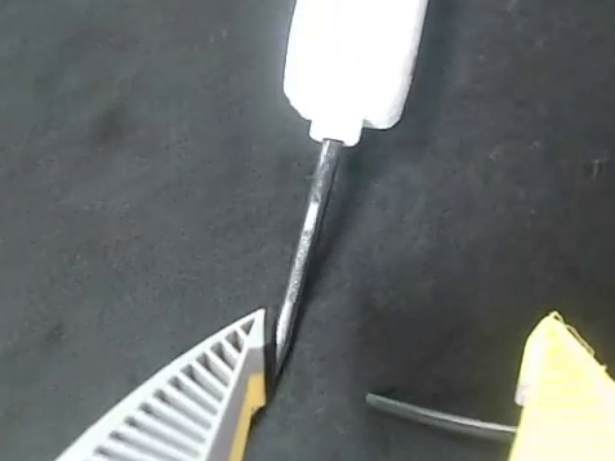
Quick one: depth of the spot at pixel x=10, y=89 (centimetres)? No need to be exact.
19 centimetres
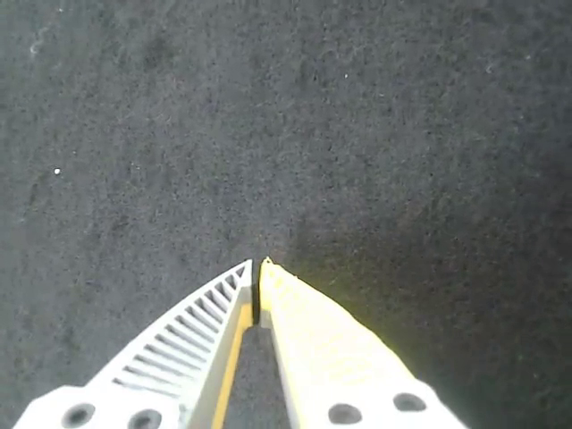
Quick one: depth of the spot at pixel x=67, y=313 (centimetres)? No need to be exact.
16 centimetres
